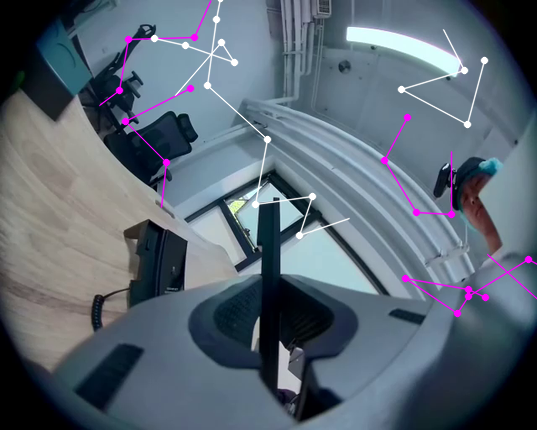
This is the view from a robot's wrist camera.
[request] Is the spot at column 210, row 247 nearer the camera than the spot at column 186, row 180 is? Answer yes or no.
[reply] yes
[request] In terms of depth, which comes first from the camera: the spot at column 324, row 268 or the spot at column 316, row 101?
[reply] the spot at column 324, row 268
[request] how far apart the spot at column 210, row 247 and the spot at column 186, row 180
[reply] around 4.0 ft
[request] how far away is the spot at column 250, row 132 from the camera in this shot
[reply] around 6.2 ft
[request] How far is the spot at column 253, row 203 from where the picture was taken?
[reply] around 6.0 ft
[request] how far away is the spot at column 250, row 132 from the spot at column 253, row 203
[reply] around 4.0 ft
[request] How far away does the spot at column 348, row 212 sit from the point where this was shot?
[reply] around 3.5 ft
